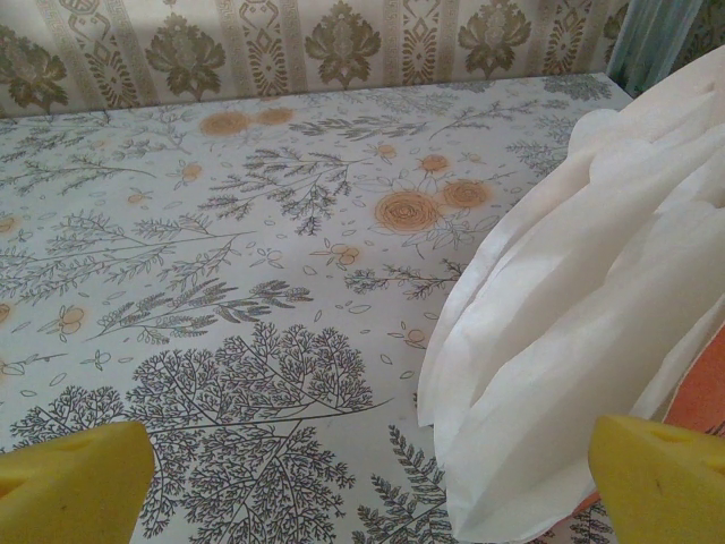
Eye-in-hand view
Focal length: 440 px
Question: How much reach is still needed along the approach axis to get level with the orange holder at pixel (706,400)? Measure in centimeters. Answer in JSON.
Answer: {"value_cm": 1.6}

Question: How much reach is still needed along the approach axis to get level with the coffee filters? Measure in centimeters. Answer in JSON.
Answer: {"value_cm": 3.0}

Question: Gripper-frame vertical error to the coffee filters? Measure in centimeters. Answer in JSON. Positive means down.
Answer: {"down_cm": -1.1}

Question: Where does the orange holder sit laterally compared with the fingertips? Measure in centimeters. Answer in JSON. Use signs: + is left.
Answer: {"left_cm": -8.5}

